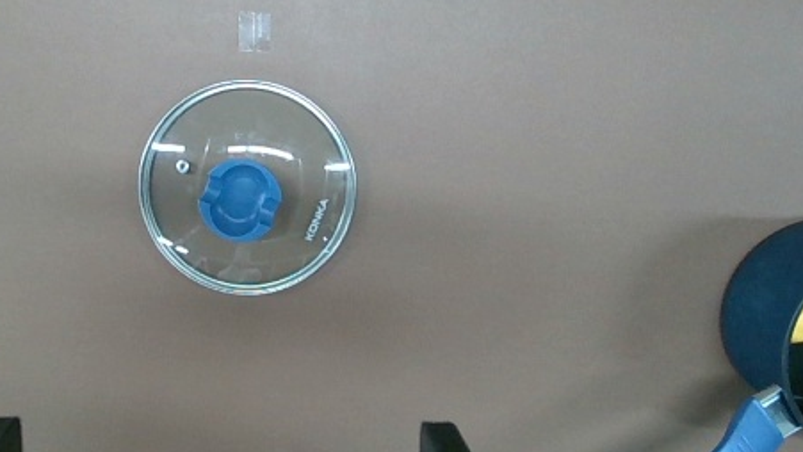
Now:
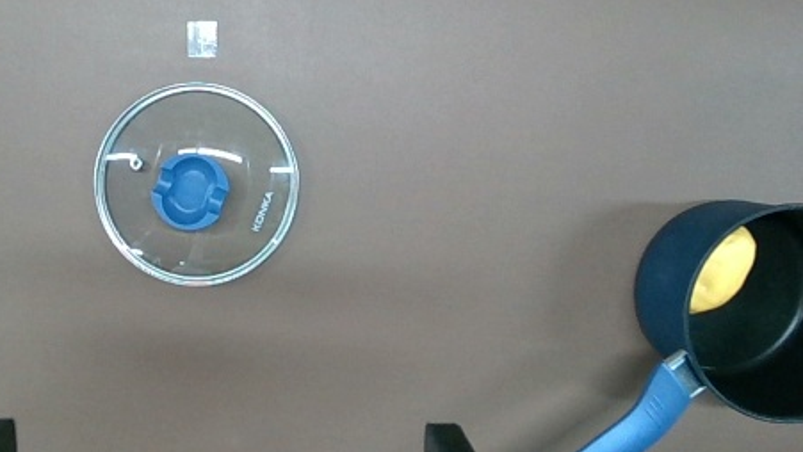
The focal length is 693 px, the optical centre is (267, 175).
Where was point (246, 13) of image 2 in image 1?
[303, 3]
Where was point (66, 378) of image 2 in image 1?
[109, 382]
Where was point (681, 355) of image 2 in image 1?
[775, 391]
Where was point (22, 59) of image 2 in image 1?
[62, 51]
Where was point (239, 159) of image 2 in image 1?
[292, 161]
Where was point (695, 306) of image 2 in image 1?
[795, 339]
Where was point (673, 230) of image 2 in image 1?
[772, 250]
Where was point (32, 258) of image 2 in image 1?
[74, 260]
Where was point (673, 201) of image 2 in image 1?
[773, 216]
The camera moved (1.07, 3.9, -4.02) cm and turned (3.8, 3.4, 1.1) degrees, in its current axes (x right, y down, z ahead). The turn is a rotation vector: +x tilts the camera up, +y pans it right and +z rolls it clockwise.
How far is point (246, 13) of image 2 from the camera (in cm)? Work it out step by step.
In image 1: (303, 3)
Lens distortion: small
Corrected for the turn = (303, 3) rotated by (-3.8, -3.4, -1.1) degrees = (259, 51)
Disparity in y = 51 − 13 = 38 px
Pixels from centre = 51 − 175 = -124 px
Depth = (focal length × move down − pixels from centre × move ahead) ÷ disparity = (693 × 3.9 − (-124) × (-4.02)) ÷ 38 = (2702.7 − 498.48) ÷ 38 = 2204.22 ÷ 38 = 58.0 cm
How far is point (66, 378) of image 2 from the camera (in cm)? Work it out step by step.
In image 1: (109, 382)
Lens distortion: small
Corrected for the turn = (109, 382) rotated by (-3.8, -3.4, -1.1) degrees = (66, 440)
Disparity in y = 440 − 378 = 62 px
Pixels from centre = 440 − 175 = 265 px
Depth = (focal length × move down − pixels from centre × move ahead) ÷ disparity = (693 × 3.9 − 265 × (-4.02)) ÷ 62 = (2702.7 − (-1065.3)) ÷ 62 = 3768 ÷ 62 = 60.8 cm
